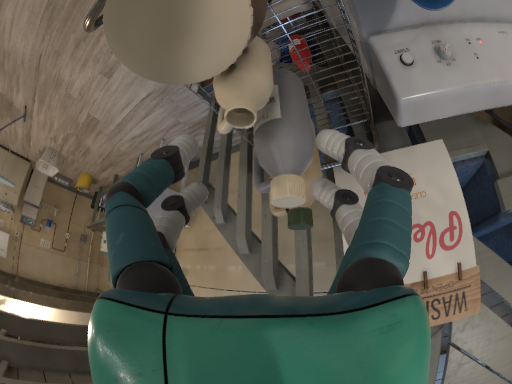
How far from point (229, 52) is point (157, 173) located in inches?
5.99

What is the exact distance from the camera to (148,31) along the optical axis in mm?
136

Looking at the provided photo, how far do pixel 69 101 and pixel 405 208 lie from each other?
99.15 inches

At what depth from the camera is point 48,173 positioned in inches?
87.01

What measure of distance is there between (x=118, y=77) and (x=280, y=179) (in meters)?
1.788

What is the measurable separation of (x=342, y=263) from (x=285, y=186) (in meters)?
0.210

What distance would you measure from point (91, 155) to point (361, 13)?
327.7 centimetres

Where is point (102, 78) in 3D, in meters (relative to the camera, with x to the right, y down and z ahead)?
(-1.306, -0.966, 1.242)

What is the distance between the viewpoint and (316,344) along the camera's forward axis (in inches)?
0.99

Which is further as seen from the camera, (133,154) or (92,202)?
(92,202)

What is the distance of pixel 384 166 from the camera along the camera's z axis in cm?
7.8

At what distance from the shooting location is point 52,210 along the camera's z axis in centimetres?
281.0

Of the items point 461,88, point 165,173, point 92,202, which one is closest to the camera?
point 165,173

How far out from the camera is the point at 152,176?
0.086 meters

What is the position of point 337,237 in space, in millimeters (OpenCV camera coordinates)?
(216, 120, 513)

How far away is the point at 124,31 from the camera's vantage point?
5.07 inches

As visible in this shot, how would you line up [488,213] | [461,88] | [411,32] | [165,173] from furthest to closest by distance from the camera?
1. [488,213]
2. [411,32]
3. [461,88]
4. [165,173]

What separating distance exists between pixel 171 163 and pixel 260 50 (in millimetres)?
284

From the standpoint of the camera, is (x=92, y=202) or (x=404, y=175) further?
(x=92, y=202)

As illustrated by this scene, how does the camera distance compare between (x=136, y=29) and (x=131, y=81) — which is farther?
(x=131, y=81)

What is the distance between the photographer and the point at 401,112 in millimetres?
337

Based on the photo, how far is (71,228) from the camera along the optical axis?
3140mm

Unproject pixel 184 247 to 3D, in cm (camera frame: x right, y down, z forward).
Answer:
(-79.2, 61.4, 215.4)
